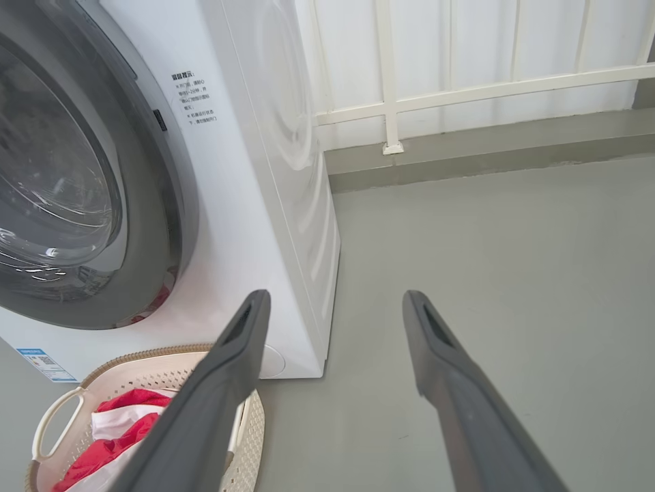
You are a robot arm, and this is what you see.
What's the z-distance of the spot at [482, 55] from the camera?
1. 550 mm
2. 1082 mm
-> 2. 1082 mm
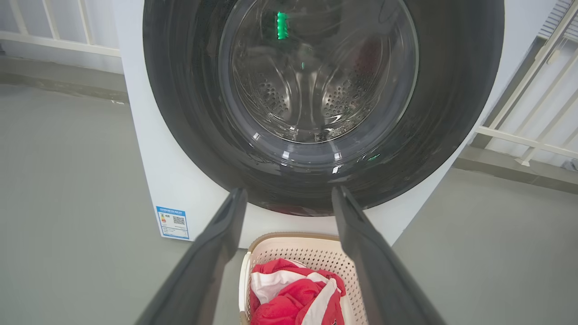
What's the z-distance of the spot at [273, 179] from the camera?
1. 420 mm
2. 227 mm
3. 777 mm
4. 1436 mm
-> 1. 420 mm
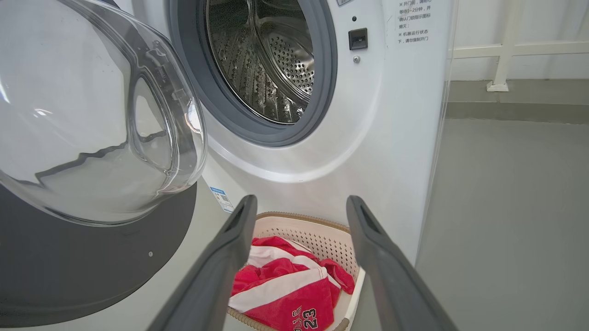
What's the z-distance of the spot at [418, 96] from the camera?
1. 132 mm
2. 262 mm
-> 2. 262 mm
